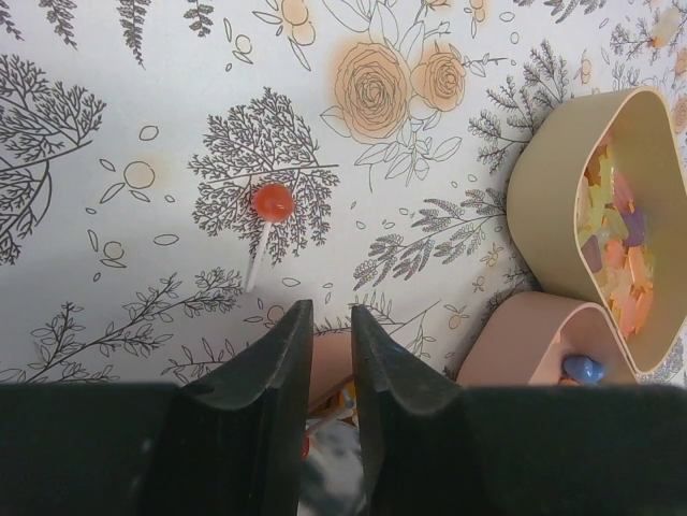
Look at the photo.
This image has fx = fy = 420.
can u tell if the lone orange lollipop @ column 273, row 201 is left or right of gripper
In the photo, the lone orange lollipop @ column 273, row 201 is found to the left of the gripper.
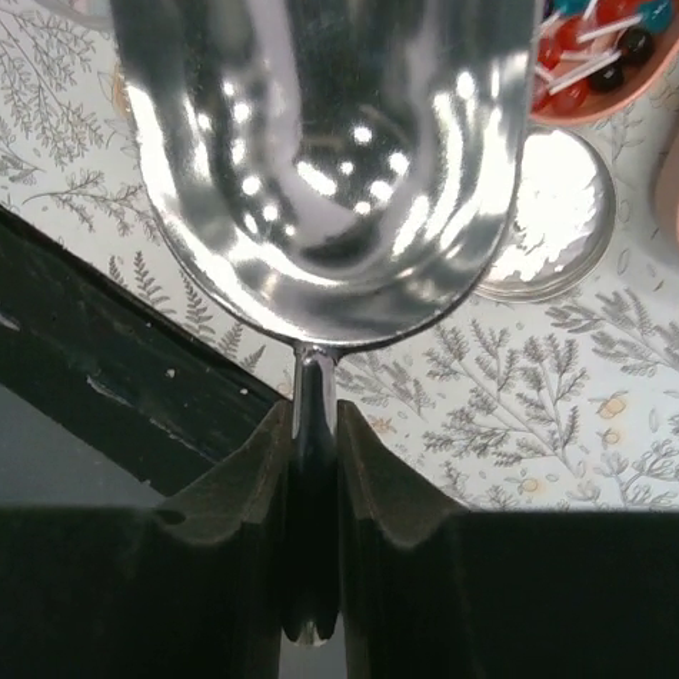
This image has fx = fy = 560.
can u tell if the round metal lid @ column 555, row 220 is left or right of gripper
In the photo, the round metal lid @ column 555, row 220 is found to the right of the gripper.
